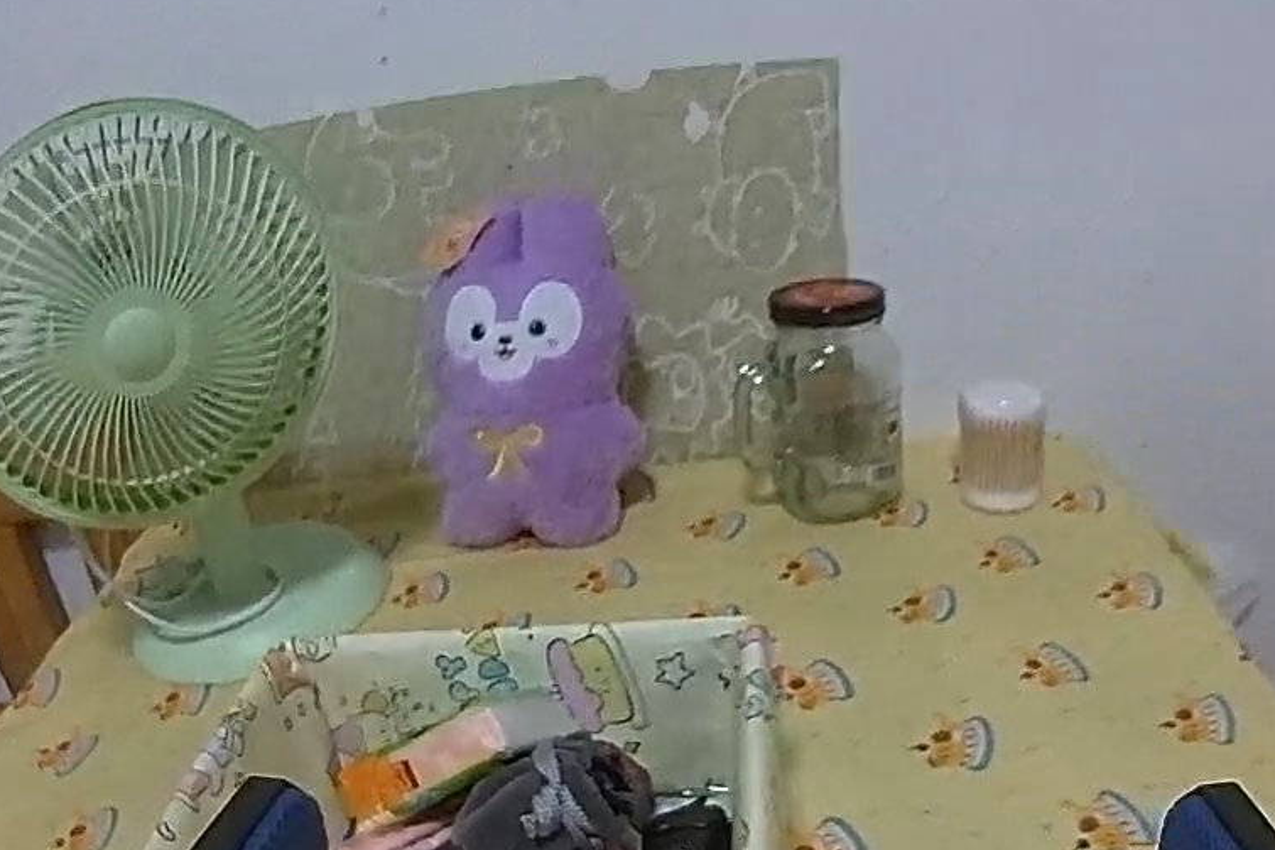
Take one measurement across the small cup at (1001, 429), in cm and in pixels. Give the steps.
Real size: about 8.5 cm
Endpoints: (1001, 381), (1001, 512)
Apparent size = 512 - 381 = 131 px
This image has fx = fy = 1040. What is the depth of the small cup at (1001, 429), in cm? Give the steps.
Distance = focal length * real size / apparent size = 1040 * 8.5 / 131 = 67.5 cm
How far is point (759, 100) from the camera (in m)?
0.659
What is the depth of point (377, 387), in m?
0.730
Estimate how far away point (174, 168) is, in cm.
41.6
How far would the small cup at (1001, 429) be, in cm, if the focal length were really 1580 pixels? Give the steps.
Distance = focal length * real size / apparent size = 1580 * 8.5 / 131 = 102.5 cm
